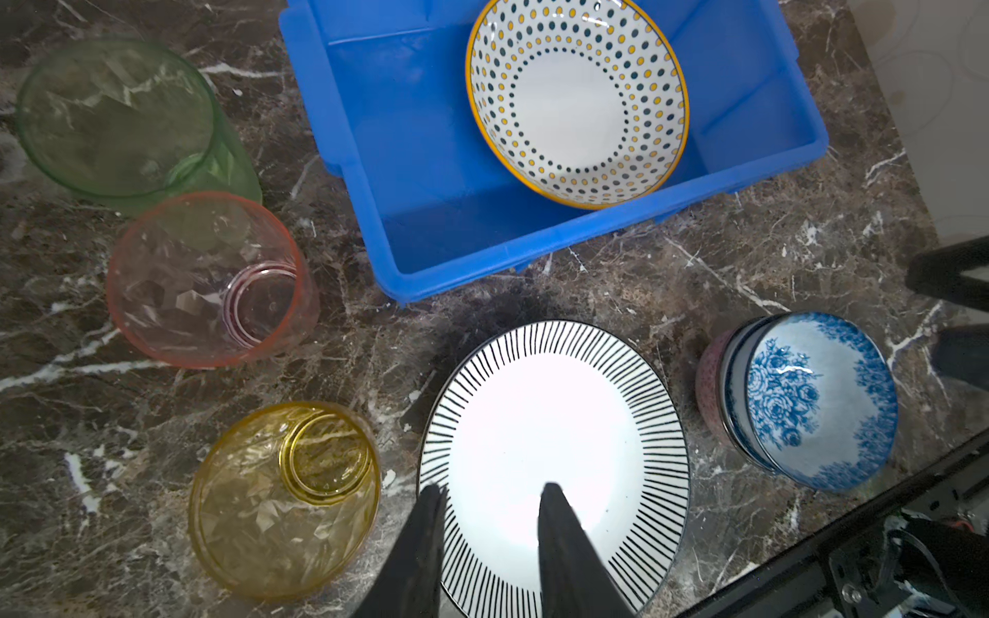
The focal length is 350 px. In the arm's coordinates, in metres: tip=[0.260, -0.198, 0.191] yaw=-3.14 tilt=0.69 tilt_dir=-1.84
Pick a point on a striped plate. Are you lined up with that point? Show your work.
Striped plate: at (554, 406)
Going straight down, the gripper lands at: (439, 434)
Error right in the picture ≈ 0.094 m
Error up in the picture ≈ 0.014 m
Picture right, in the arm's axes = (cos(yaw), sin(yaw)) = (cos(-3.14), sin(-3.14)) = (-1.000, -0.002)
Picture up, in the arm's axes = (-sin(yaw), cos(yaw)) = (0.002, -1.000)
Move = error right · picture right + error up · picture up = 0.094 · (-1.000, -0.002) + 0.014 · (0.002, -1.000) = (-0.094, -0.014) m
Target = tip + move = (0.260, -0.198) + (-0.094, -0.014) = (0.166, -0.212) m
Length of the move = √((-0.094)² + (-0.014)²) = 0.095 m
Lined up (within 0.02 m)? 0.095 ≥ 0.02, so no
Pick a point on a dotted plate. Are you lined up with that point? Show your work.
Dotted plate: at (575, 75)
Going straight down, the gripper lands at: (439, 434)
Error right in the picture ≈ 0.120 m
Error up in the picture ≈ 0.296 m
Picture right, in the arm's axes = (cos(yaw), sin(yaw)) = (cos(-3.14), sin(-3.14)) = (-1.000, -0.002)
Picture up, in the arm's axes = (-sin(yaw), cos(yaw)) = (0.002, -1.000)
Move = error right · picture right + error up · picture up = 0.120 · (-1.000, -0.002) + 0.296 · (0.002, -1.000) = (-0.119, -0.296) m
Target = tip + move = (0.260, -0.198) + (-0.119, -0.296) = (0.141, -0.494) m
Length of the move = √((-0.119)² + (-0.296)²) = 0.319 m
Lined up (within 0.02 m)? 0.319 ≥ 0.02, so no
